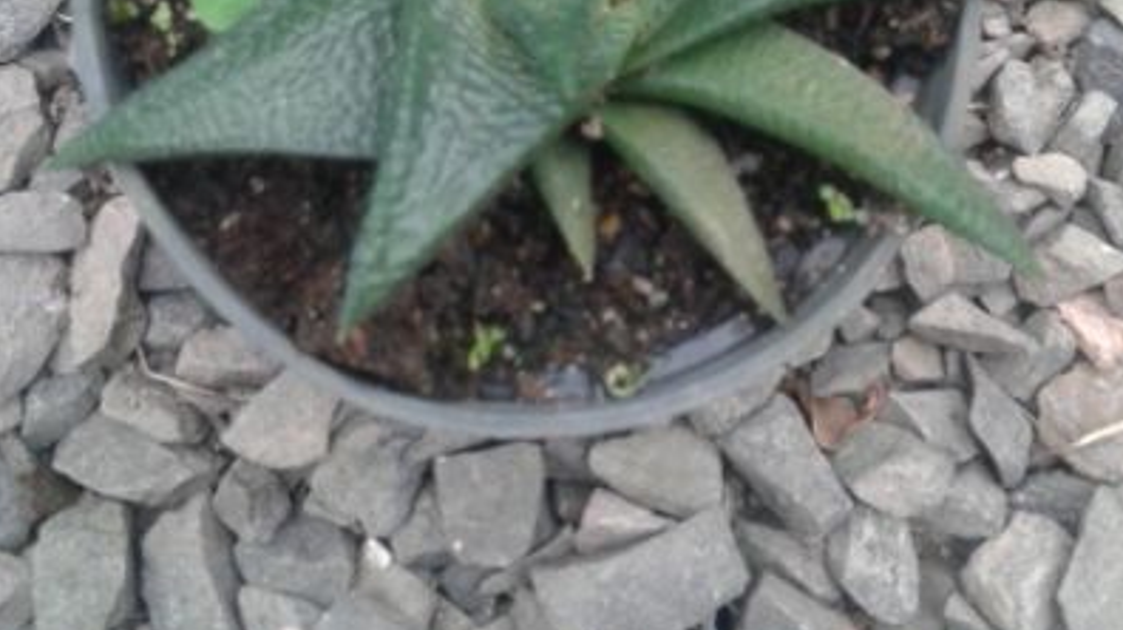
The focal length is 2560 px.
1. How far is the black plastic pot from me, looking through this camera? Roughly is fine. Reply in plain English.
The black plastic pot has a depth from the camera of 345 mm.
